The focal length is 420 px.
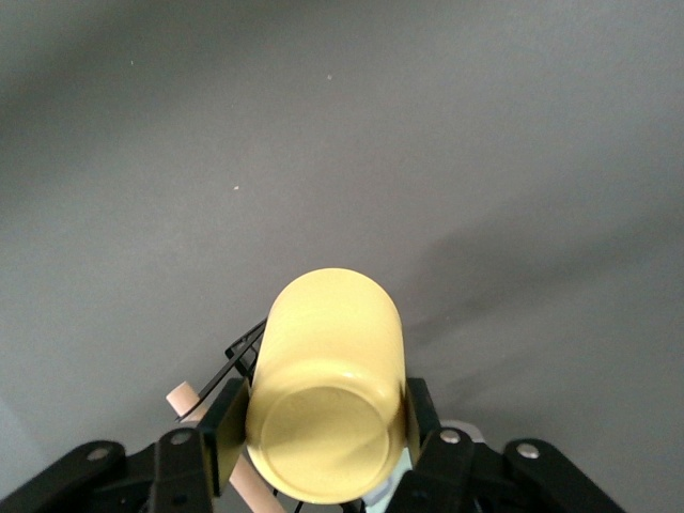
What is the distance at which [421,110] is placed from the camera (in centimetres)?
35.7

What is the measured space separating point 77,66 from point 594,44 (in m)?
0.460

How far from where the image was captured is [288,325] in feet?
0.553

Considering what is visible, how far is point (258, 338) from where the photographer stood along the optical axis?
0.409 m

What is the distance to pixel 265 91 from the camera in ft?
1.217

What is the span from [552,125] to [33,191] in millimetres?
499

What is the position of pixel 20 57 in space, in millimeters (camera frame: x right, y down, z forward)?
(-311, -193, 394)

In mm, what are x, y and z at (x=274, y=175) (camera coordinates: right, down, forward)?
(-66, -76, 383)

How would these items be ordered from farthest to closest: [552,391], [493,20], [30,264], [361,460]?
[30,264]
[552,391]
[493,20]
[361,460]

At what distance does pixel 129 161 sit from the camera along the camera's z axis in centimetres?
39.9

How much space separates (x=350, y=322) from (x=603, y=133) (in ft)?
1.007

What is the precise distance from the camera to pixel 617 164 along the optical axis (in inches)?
13.55

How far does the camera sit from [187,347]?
42.6 centimetres

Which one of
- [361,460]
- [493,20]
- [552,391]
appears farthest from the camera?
[552,391]

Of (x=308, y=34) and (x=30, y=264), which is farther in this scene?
(x=30, y=264)

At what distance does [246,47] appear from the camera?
1.202ft

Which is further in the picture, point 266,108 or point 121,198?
point 121,198

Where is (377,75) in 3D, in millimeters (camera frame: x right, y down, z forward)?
(28, -158, 356)

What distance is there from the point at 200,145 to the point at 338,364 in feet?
1.039

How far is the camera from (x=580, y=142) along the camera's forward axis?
345 millimetres

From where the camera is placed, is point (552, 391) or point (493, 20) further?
point (552, 391)

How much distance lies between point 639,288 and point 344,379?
0.342 metres

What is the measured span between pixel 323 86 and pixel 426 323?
23.5 cm
